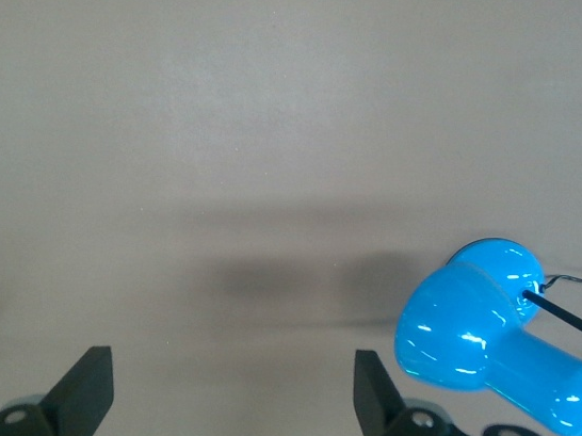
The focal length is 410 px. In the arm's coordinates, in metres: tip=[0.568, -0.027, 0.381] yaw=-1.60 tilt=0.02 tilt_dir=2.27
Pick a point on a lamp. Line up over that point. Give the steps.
Lamp: pixel (462, 339)
Spot straight below the gripper: (259, 215)
Gap right in the picture: about 0.164 m
Gap up in the picture: about -0.066 m
Picture right, in the arm's axes = (cos(yaw), sin(yaw)) = (cos(-1.60), sin(-1.60)) = (-0.029, -1.000)
Picture up, in the arm's axes = (-sin(yaw), cos(yaw)) = (1.000, -0.029)
Move = gap right * picture right + gap up * picture up = 0.164 * (-0.029, -1.000) + (-0.066) * (1.000, -0.029) = (-0.071, -0.162) m
Goal = tip + move = (0.568, -0.027) + (-0.071, -0.162) = (0.497, -0.189) m
Distance to move = sqrt((-0.071)^2 + (-0.162)^2) = 0.177 m
Lined up before the move (within 0.02 m)? 0.177 >= 0.02, so no
